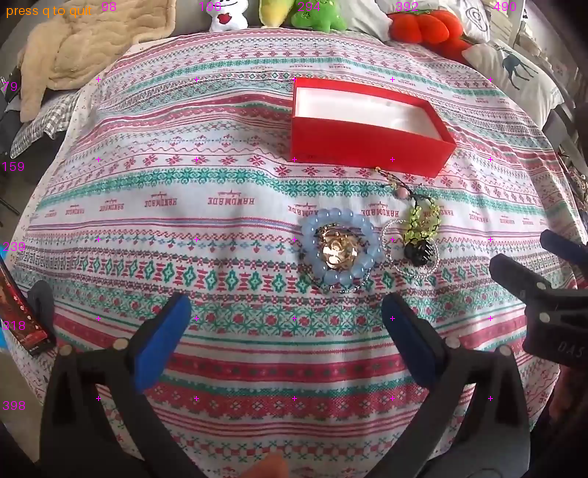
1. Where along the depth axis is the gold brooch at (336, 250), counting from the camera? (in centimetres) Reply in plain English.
The gold brooch at (336, 250) sits 17.8 cm from the camera.
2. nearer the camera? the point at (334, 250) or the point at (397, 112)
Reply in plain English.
Between the point at (334, 250) and the point at (397, 112), the one more in the foreground is the point at (334, 250).
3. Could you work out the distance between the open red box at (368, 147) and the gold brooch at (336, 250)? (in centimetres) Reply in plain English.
A straight line from the open red box at (368, 147) to the gold brooch at (336, 250) would be 10.7 cm long.
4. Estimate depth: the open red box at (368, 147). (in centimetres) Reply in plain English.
The open red box at (368, 147) has a depth from the camera of 19.8 cm.
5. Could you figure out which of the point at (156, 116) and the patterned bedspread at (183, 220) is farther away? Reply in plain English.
Looking at the point at (156, 116) and the patterned bedspread at (183, 220), the one further back is the point at (156, 116).
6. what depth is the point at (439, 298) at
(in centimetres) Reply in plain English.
The distance between the camera and the point at (439, 298) comes out to 15.6 cm.
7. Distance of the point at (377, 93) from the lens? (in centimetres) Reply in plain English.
The distance from the camera to the point at (377, 93) is 22.2 cm.
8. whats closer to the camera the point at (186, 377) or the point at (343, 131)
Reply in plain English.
From the camera's viewpoint, the closer of the point at (186, 377) and the point at (343, 131) is the point at (186, 377).
